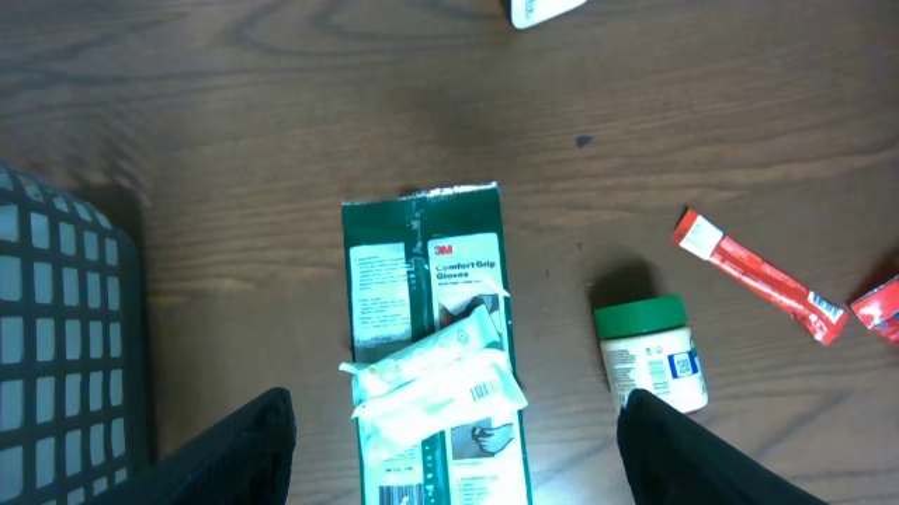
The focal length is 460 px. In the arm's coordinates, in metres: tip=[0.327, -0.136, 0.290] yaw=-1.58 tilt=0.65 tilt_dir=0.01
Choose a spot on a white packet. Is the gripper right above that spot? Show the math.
White packet: pixel (467, 392)
Spot straight below the gripper: (454, 362)
Gap right in the image ≈ 0.009 m
Gap up in the image ≈ -0.022 m
Image right, in the arm's axes = (cos(yaw), sin(yaw)) = (cos(-1.58), sin(-1.58)) = (-0.009, -1.000)
Image up, in the arm's axes = (-sin(yaw), cos(yaw)) = (1.000, -0.009)
Move = gap right × image right + gap up × image up = 0.009 × (-0.009, -1.000) + (-0.022) × (1.000, -0.009) = (-0.022, -0.009) m
Target = tip + move = (0.327, -0.136) + (-0.022, -0.009) = (0.305, -0.145) m
Length of the move = √((-0.022)² + (-0.009)²) = 0.024 m
Lined up (within 0.02 m)? 0.024 ≥ 0.02, so no
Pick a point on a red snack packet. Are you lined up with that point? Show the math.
Red snack packet: pixel (697, 236)
Spot straight below the gripper: (454, 362)
Gap right in the image ≈ 0.210 m
Gap up in the image ≈ 0.108 m
Image right, in the arm's axes = (cos(yaw), sin(yaw)) = (cos(-1.58), sin(-1.58)) = (-0.009, -1.000)
Image up, in the arm's axes = (-sin(yaw), cos(yaw)) = (1.000, -0.009)
Move = gap right × image right + gap up × image up = 0.210 × (-0.009, -1.000) + 0.108 × (1.000, -0.009) = (0.106, -0.211) m
Target = tip + move = (0.327, -0.136) + (0.106, -0.211) = (0.433, -0.347) m
Length of the move = √(0.106² + (-0.211)²) = 0.236 m
Lined up (within 0.02 m)? 0.236 ≥ 0.02, so no
